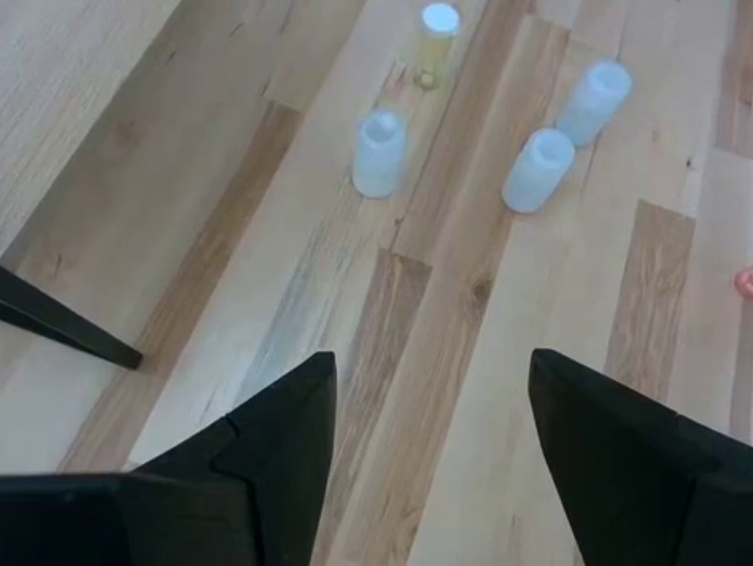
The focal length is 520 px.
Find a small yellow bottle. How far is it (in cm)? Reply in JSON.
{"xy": [439, 16], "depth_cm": 36.1}
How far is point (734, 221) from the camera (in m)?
0.399
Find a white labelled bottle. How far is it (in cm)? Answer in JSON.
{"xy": [545, 159], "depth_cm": 33.1}
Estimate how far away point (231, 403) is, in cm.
31.8
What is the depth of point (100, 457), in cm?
30.0
